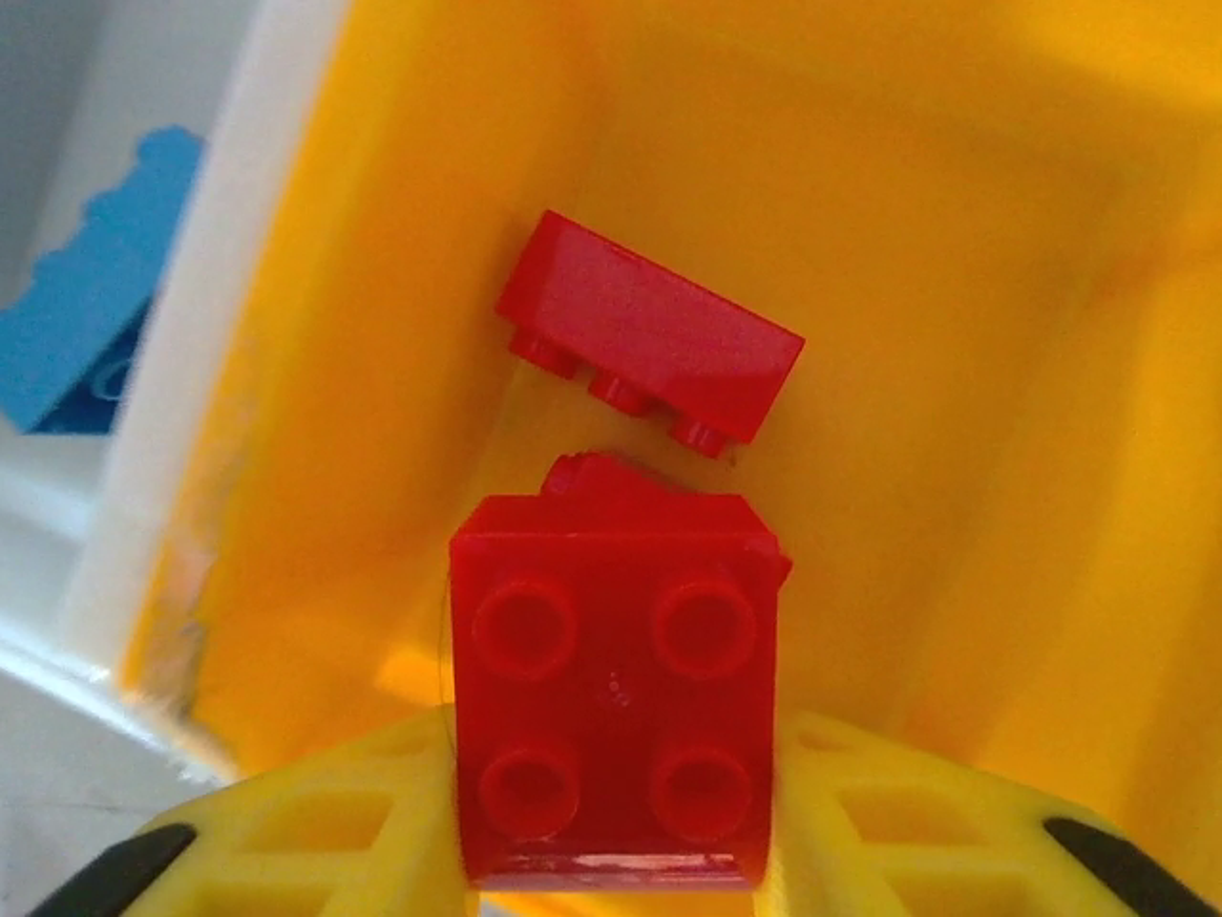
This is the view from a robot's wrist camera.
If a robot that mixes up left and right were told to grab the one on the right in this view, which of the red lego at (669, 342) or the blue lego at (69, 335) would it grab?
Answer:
The blue lego
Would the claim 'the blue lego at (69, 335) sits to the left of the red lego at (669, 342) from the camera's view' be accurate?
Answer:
Yes
